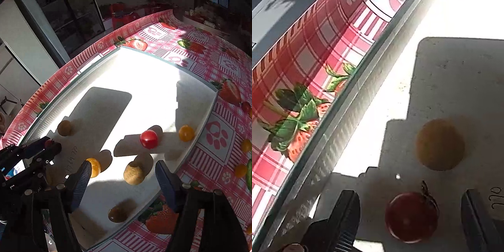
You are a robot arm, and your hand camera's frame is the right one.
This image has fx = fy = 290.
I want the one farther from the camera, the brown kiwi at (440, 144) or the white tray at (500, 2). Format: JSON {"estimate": "white tray"}
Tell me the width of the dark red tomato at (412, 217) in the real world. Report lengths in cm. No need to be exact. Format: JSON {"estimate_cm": 2}
